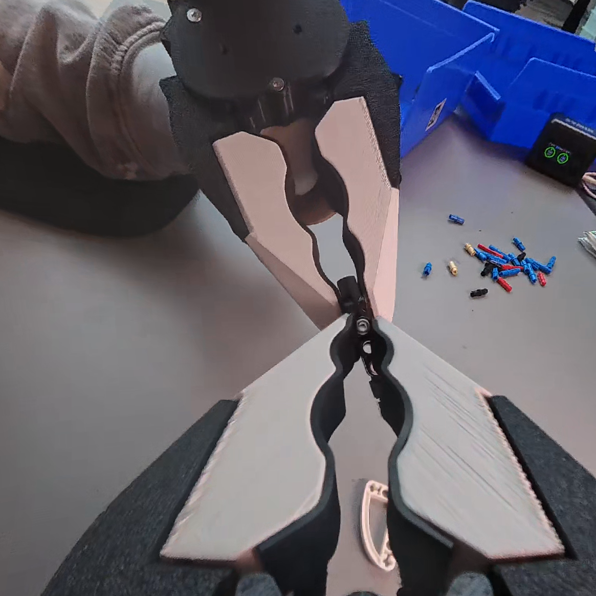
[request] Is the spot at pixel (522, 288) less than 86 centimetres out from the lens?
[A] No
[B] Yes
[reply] [B] Yes
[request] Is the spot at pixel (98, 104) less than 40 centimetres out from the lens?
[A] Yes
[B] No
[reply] [A] Yes
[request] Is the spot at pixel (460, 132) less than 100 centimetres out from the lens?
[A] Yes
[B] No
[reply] [A] Yes
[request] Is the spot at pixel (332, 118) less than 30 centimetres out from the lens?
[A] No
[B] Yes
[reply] [B] Yes
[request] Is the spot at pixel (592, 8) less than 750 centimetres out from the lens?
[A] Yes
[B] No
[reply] [A] Yes
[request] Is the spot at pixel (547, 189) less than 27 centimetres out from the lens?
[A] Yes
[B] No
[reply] [B] No
